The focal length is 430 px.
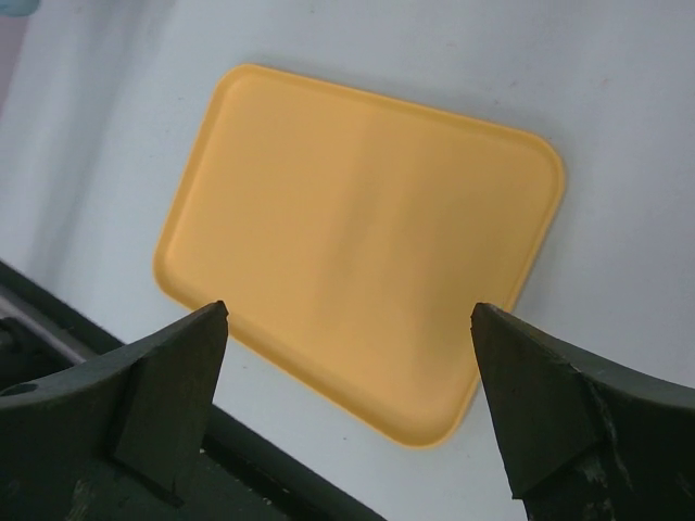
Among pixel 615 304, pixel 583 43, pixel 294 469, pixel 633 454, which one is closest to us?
pixel 633 454

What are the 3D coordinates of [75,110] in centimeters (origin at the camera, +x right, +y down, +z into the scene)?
(-33.1, -18.4, 50.1)

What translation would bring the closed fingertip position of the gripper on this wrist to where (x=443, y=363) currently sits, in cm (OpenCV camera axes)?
(6.3, 5.1, 13.9)

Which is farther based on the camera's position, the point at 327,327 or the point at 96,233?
the point at 96,233

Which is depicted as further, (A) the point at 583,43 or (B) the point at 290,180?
(B) the point at 290,180

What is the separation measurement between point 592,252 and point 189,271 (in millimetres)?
329

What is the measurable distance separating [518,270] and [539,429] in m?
0.191

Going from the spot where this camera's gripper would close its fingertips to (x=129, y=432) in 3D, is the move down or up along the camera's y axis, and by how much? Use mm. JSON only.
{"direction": "down", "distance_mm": 17}

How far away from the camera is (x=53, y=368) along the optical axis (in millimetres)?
458

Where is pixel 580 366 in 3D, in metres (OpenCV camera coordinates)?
(0.048, 0.021, 0.088)

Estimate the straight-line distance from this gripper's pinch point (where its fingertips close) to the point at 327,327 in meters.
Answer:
0.183

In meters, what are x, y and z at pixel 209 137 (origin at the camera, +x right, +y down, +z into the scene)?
(-0.135, -0.119, 0.399)

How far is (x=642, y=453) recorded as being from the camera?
2.46 inches

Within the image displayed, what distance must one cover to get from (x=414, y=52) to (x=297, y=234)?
0.551 ft

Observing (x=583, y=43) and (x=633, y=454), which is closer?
(x=633, y=454)

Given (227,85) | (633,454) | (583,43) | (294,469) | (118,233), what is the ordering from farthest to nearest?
1. (118,233)
2. (227,85)
3. (294,469)
4. (583,43)
5. (633,454)

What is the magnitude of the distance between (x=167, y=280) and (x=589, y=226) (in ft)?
1.167

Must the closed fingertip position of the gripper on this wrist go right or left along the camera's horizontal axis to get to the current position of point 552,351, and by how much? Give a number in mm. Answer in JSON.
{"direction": "right", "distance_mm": 47}

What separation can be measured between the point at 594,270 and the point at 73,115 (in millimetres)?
570

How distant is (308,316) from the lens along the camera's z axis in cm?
33.7

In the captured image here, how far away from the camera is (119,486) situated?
0.082m

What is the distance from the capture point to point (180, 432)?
110 millimetres

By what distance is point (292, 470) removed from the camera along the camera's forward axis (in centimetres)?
33.4

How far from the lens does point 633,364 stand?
0.244 m

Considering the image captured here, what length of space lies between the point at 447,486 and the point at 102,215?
433mm

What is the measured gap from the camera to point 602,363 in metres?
0.089

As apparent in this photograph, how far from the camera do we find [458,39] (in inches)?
12.12
